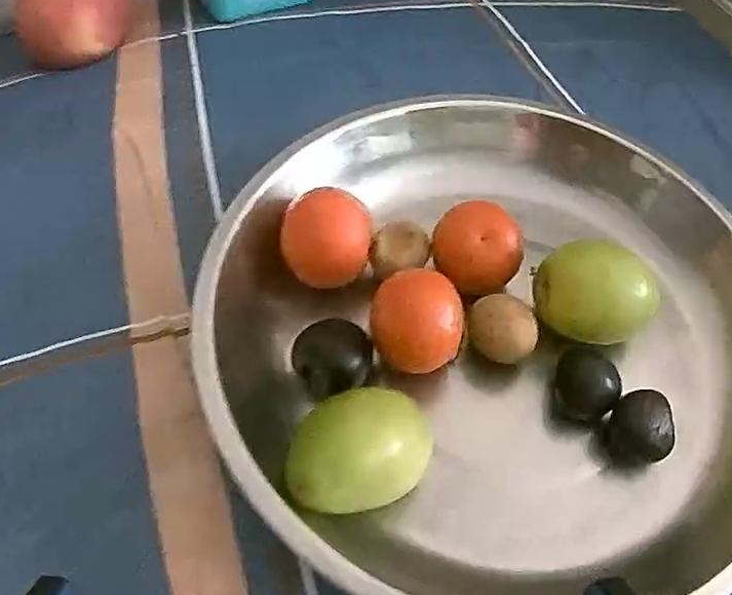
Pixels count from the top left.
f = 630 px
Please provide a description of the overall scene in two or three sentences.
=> A shiny round metal dish rests on a dark blue surface marked with white lines and a tan strip. The dish contains three orange-red fruits, two green oval fruits, two small tan round items and three dark, nearly black round items. Part of a reddish-pink round fruit and a turquoise object are visible at the top edge of the photo.
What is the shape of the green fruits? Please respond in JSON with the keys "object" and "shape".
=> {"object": "green fruits", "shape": "oval"}
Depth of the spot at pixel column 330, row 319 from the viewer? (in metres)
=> 0.243 meters.
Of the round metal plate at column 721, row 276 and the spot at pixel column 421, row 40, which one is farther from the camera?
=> The spot at pixel column 421, row 40.
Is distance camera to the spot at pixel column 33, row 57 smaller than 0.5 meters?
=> Yep.
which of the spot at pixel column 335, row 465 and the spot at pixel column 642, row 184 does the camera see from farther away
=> The spot at pixel column 642, row 184.
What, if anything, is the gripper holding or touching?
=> Nothing that can be seen.
